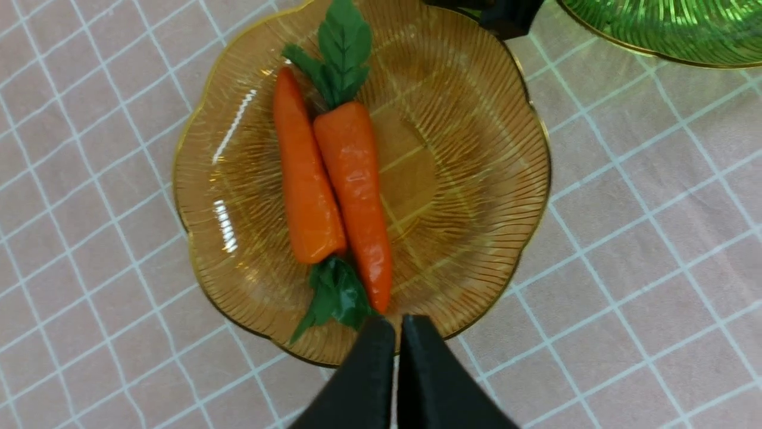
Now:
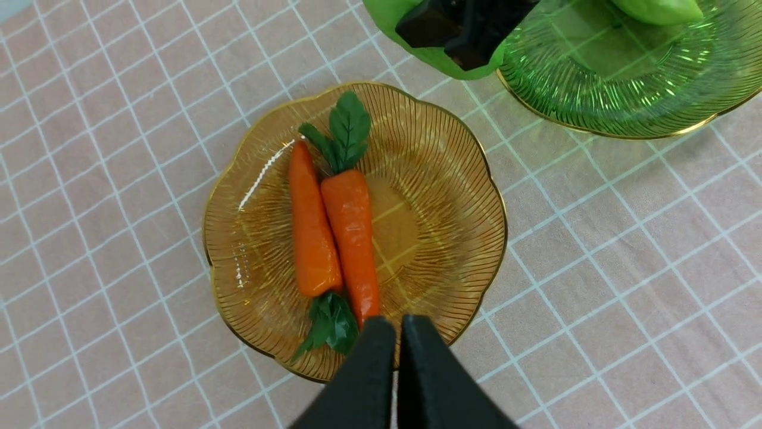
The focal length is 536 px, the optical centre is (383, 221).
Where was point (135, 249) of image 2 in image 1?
[101, 204]
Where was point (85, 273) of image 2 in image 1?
[47, 233]
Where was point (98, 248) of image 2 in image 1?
[59, 203]
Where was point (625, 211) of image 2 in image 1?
[701, 159]
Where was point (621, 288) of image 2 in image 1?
[687, 257]
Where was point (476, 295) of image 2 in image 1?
[507, 268]
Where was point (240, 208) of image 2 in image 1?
[218, 158]
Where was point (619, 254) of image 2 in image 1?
[688, 214]
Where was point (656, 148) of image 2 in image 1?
[749, 75]
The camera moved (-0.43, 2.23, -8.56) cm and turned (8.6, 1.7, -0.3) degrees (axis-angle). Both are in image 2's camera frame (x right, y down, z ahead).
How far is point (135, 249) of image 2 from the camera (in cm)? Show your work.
Match in image 1: (101, 204)
Lens distortion: small
Without the rotation = (101, 204) rotated by (-8.6, -1.7, 0.3) degrees = (78, 284)
Parallax in x = 78 - 135 = -57 px
Pixels from centre = 78 - 383 = -305 px
Depth = (focal length * move right - pixels from centre * move ahead) / parallax = (536 * (-0.43) - (-305) * (-8.56)) / (-57) = (-230.48 - 2610.8) / (-57) = -2841.28 / (-57) = 49.8 cm
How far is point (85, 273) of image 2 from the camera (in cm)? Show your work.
Match in image 1: (47, 233)
Lens distortion: small
Without the rotation = (47, 233) rotated by (-8.6, -1.7, 0.3) degrees = (19, 314)
Parallax in x = 19 - 85 = -66 px
Pixels from centre = 19 - 383 = -364 px
Depth = (focal length * move right - pixels from centre * move ahead) / parallax = (536 * (-0.43) - (-364) * (-8.56)) / (-66) = (-230.48 - 3115.84) / (-66) = -3346.32 / (-66) = 50.7 cm
